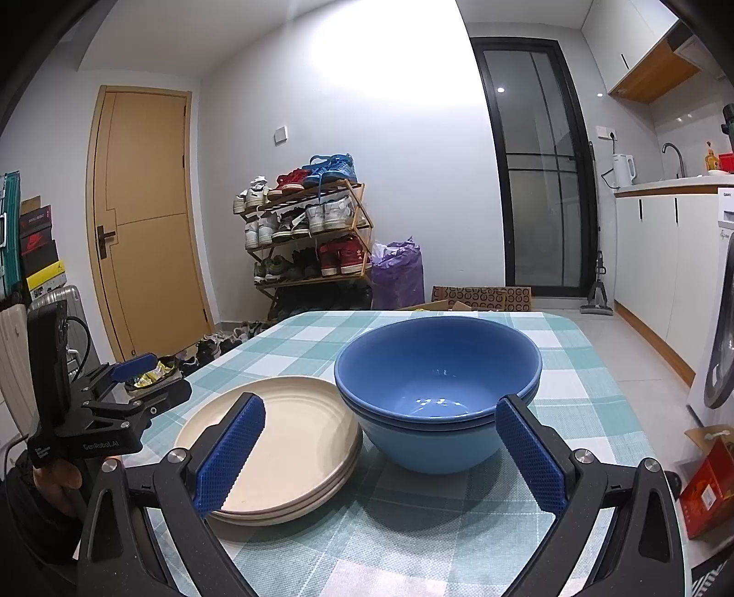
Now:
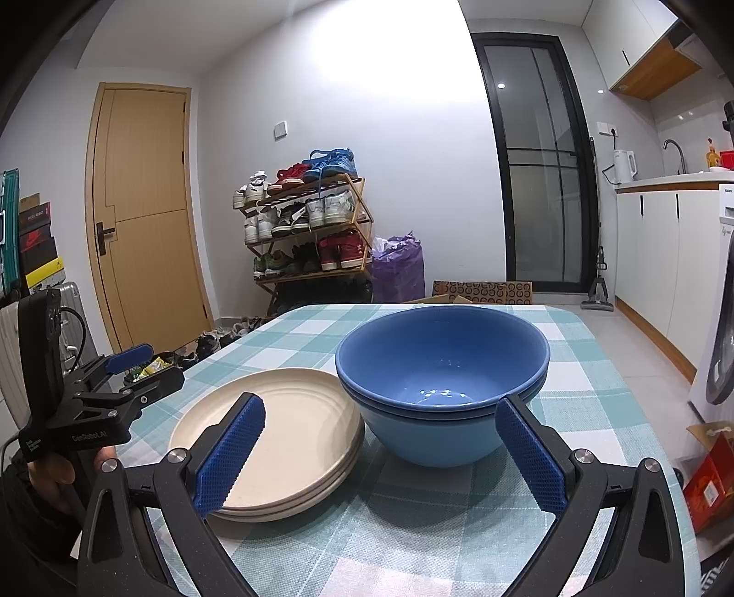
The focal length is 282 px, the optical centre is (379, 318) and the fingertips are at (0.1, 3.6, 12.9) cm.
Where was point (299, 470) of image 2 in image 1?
[299, 475]
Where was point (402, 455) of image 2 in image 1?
[399, 462]
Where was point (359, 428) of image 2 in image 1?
[357, 436]
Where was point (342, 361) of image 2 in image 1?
[341, 372]
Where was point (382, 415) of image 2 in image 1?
[380, 425]
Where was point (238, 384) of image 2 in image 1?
[240, 391]
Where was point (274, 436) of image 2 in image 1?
[275, 441]
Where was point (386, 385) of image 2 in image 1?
[383, 395]
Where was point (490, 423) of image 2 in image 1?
[484, 432]
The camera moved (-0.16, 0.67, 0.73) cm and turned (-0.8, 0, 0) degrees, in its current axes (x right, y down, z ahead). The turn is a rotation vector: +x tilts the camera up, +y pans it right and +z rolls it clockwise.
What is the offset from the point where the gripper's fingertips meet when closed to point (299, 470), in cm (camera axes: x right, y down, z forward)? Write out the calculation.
Match in image 1: (299, 475)
Lens distortion: too large to triangulate
Estimated depth ≈ 20.4 cm
Right of the camera ≈ -6.7 cm
Down from the camera ≈ 12.7 cm
Offset = (right, down, depth) - fingertips = (-6.7, 12.7, 20.4) - (0.1, 3.6, 12.9) = (-6.8, 9.1, 7.5) cm
If I closed now, would that point be between the fingertips? no
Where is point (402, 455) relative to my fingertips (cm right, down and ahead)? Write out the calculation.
Match in image 1: (399, 462)
Lens distortion: small
Without the rotation = (399, 462) rotated by (0.8, 0, 0) degrees = (399, 457)
Shift in x = 399 - 402 = -3 px, too small to triangulate
Estimated depth ≈ 19.0 cm
Right of the camera ≈ 1.6 cm
Down from the camera ≈ 10.1 cm
Offset = (right, down, depth) - fingertips = (1.6, 10.1, 19.0) - (0.1, 3.6, 12.9) = (1.5, 6.5, 6.1) cm
If I closed now, would that point be between the fingertips? no
